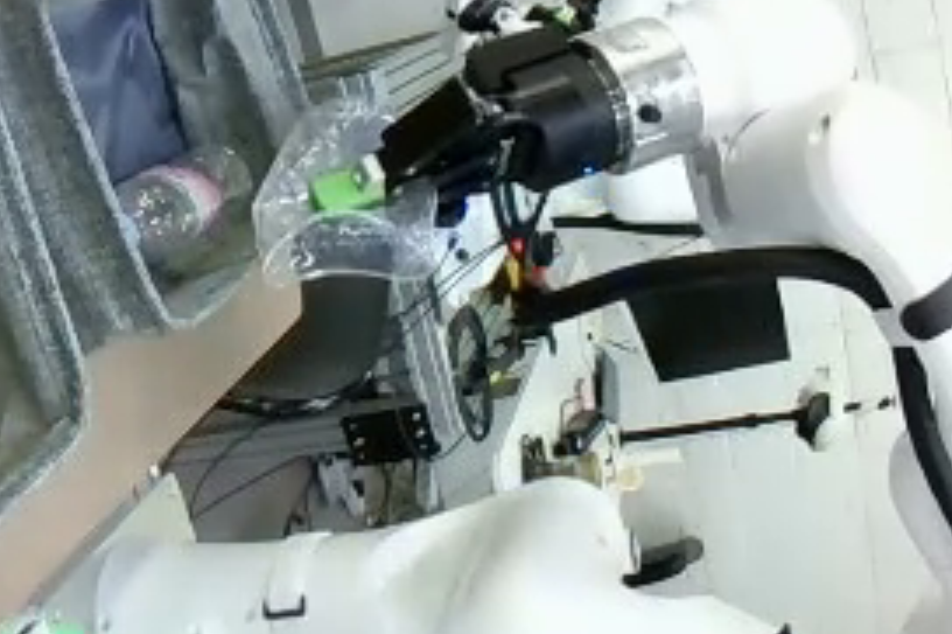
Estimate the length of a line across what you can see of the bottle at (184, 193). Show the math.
Actual size ≈ 5.7 cm
Opposite edges: (169, 163), (209, 241)
Size in pixels = √((209 - 169)² + (241 - 163)²) = 88 px
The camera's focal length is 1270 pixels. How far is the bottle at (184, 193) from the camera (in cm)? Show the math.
Depth = focal length × actual size / size in pixels = 1270 × 5.7 / 88 = 82.3 cm
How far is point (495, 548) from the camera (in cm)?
87.1
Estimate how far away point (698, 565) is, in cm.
375.9
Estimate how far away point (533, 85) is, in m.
0.701
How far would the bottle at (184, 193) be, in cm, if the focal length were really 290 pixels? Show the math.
Depth = focal length × actual size / size in pixels = 290 × 5.7 / 88 = 18.8 cm
